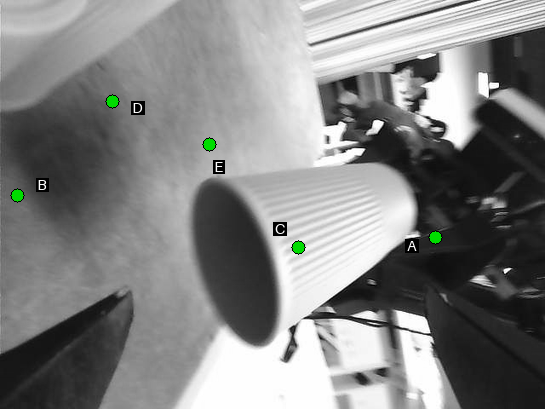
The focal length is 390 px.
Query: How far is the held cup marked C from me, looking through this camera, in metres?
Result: 0.141 m
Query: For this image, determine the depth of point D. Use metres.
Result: 0.279 m
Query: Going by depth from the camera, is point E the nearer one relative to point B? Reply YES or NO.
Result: NO
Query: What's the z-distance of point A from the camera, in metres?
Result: 0.229 m
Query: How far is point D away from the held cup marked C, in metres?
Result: 0.208 m
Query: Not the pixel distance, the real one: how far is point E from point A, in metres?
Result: 0.251 m
